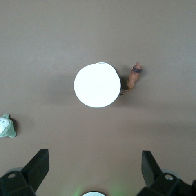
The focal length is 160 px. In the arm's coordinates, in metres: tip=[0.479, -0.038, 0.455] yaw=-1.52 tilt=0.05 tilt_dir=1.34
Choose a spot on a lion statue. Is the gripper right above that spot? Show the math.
Lion statue: pixel (134, 77)
Going straight down, the gripper lands at: (108, 106)
Gap right in the picture ≈ 0.092 m
Gap up in the picture ≈ 0.107 m
Picture right, in the arm's axes = (cos(yaw), sin(yaw)) = (cos(-1.52), sin(-1.52)) = (0.051, -0.999)
Picture up, in the arm's axes = (-sin(yaw), cos(yaw)) = (0.999, 0.051)
Move = gap right × picture right + gap up × picture up = 0.092 × (0.051, -0.999) + 0.107 × (0.999, 0.051) = (0.112, -0.086) m
New position = tip + move = (0.479, -0.038) + (0.112, -0.086) = (0.591, -0.124) m
Length of the move = √(0.112² + (-0.086)²) = 0.141 m
Lined up (within 0.02 m)? 0.141 ≥ 0.02, so no
